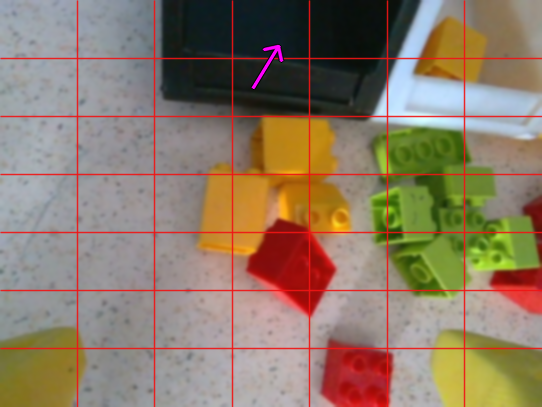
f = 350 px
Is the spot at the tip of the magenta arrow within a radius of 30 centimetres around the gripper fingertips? Yes
